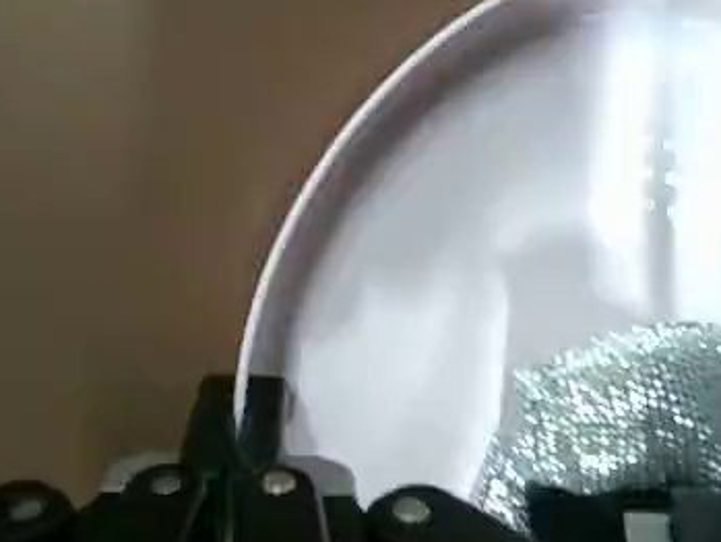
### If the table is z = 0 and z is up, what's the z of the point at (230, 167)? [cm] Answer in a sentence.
It's 0.0 cm up.

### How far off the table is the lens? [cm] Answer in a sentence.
The camera is at 14.8 cm.

